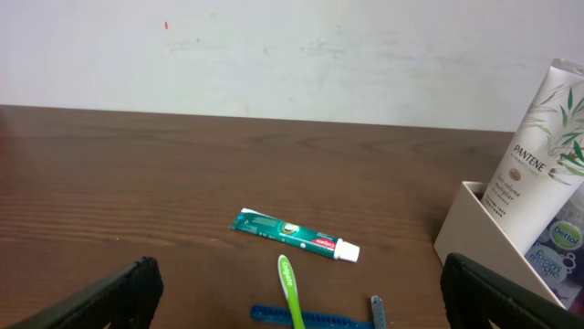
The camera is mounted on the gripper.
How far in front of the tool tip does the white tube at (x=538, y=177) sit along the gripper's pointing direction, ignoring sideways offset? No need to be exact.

13 centimetres.

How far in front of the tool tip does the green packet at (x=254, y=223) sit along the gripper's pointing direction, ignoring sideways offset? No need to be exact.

20 centimetres.

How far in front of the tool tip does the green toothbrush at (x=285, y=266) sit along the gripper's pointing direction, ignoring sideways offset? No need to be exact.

14 centimetres.

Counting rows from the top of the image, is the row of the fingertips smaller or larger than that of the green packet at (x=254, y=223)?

The row number is larger for the fingertips.

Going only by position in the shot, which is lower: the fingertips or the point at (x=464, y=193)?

The fingertips are lower in the shot.

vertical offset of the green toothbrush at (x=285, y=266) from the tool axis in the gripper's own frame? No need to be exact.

Move the gripper 14 centimetres down.

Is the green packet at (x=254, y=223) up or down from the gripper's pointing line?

It's down.

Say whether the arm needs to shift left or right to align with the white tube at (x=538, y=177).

Should be right.

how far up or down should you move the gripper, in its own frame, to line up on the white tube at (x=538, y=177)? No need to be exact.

The gripper should go 3 centimetres down.

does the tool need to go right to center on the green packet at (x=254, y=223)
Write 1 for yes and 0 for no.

0

